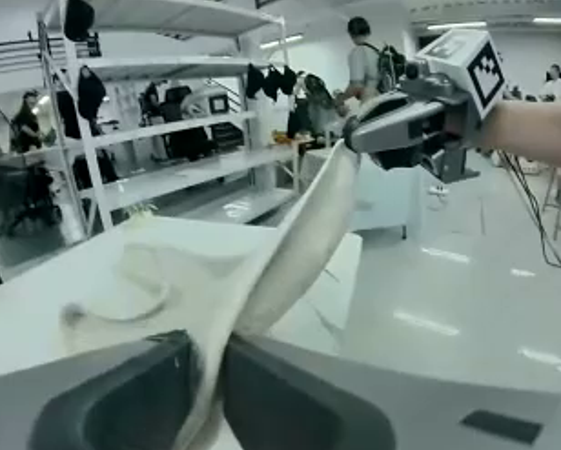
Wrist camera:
Quick check: how far is point (112, 294) from point (228, 106)? [cm]
Approximately 201.0 cm
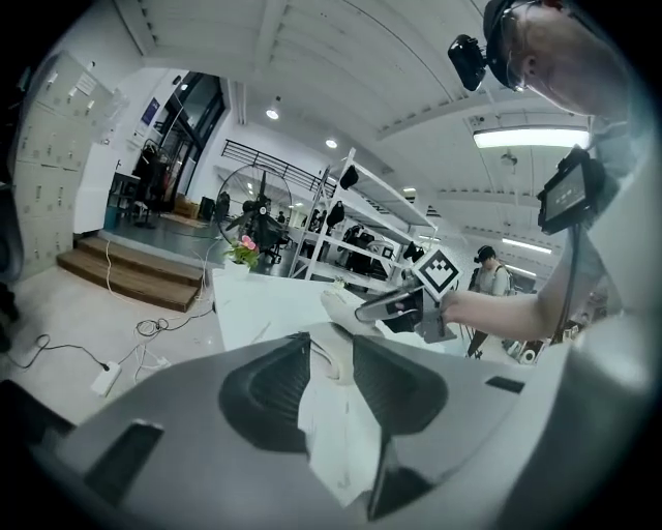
Quick check: how far is point (411, 173) from point (253, 211)? [cm]
Approximately 285.9 cm
